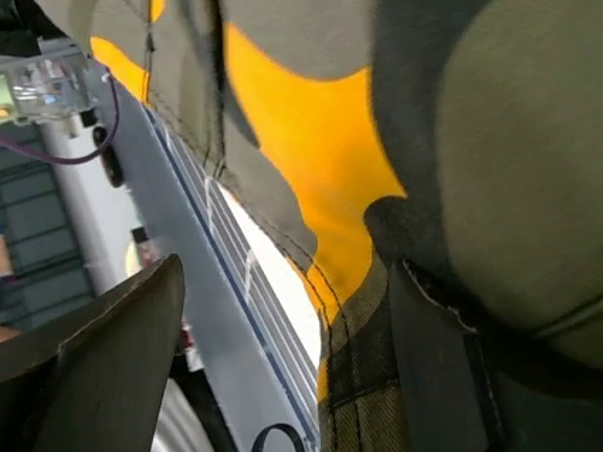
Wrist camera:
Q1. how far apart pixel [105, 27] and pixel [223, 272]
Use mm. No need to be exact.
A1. Best guess: 261 millimetres.

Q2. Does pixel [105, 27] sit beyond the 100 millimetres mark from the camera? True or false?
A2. true

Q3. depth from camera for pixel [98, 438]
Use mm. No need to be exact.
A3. I'd estimate 93 millimetres.

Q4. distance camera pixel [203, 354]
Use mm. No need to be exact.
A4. About 825 millimetres.

